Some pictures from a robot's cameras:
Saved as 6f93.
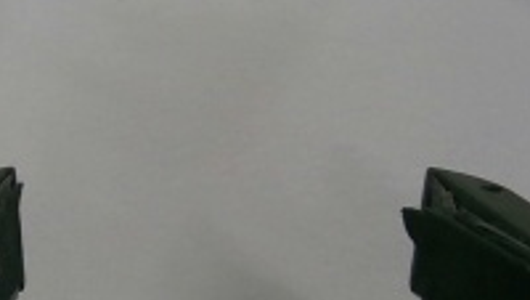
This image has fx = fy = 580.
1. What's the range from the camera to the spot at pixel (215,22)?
Approximately 7.1 inches.
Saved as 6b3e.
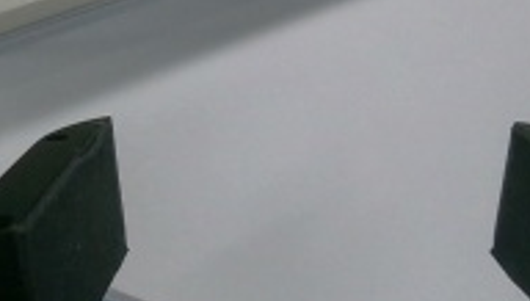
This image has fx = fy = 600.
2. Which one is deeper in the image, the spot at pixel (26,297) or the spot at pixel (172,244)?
I think the spot at pixel (172,244).
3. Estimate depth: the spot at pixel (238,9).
Roughly 10.3 inches from the viewpoint.
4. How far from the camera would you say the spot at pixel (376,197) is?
8.4 inches, roughly.
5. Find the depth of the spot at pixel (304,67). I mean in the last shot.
Roughly 9.7 inches from the viewpoint.
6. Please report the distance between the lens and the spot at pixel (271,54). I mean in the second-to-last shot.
It's 6.9 inches away.
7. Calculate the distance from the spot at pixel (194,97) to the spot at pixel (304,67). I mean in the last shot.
Roughly 1.9 inches.
